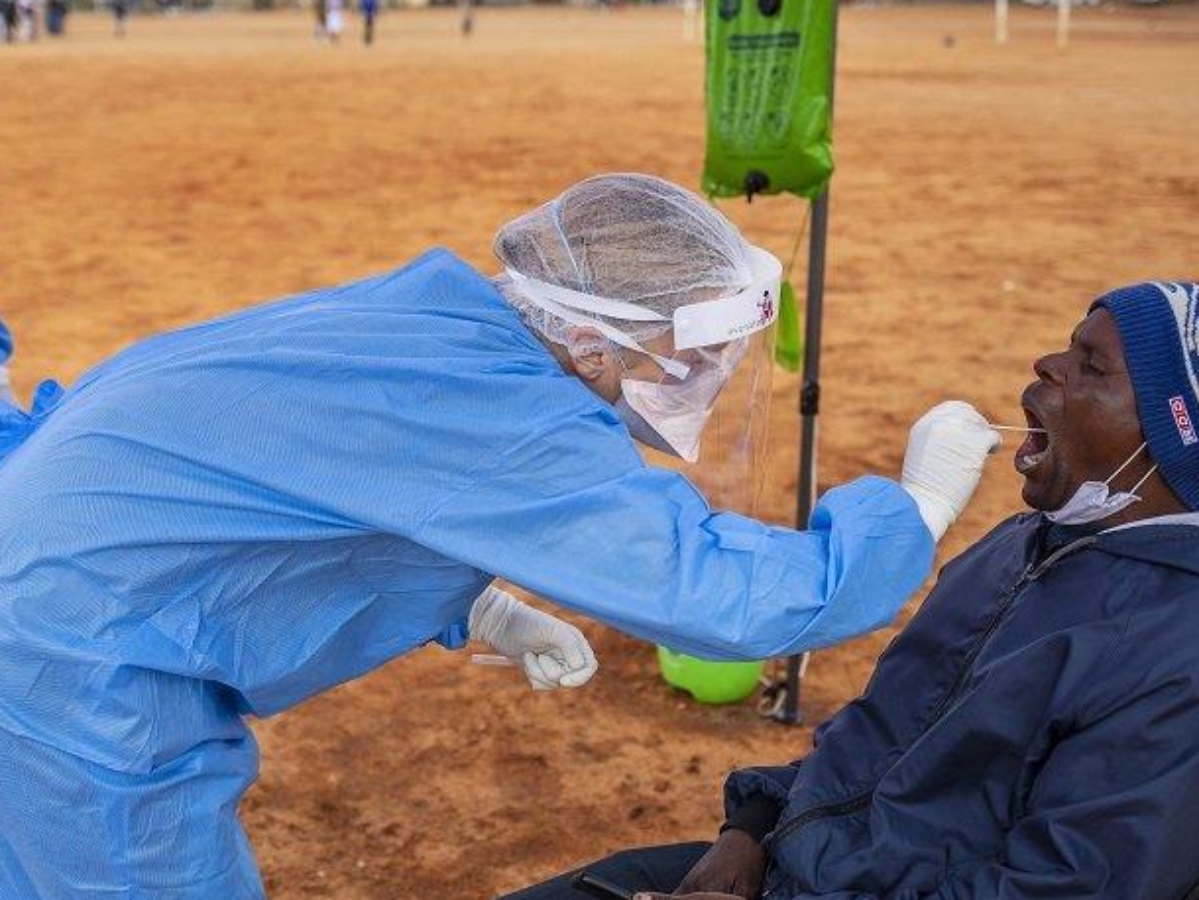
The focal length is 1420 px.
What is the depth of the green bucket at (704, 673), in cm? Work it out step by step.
Opposite edges: (656, 663), (765, 677)
Actual size: about 34.7 cm
Apparent size = sqrt((765 - 656)^2 + (677 - 663)^2) = 110 px
Depth = focal length * actual size / apparent size = 1420 * 34.7 / 110 = 447.9 cm
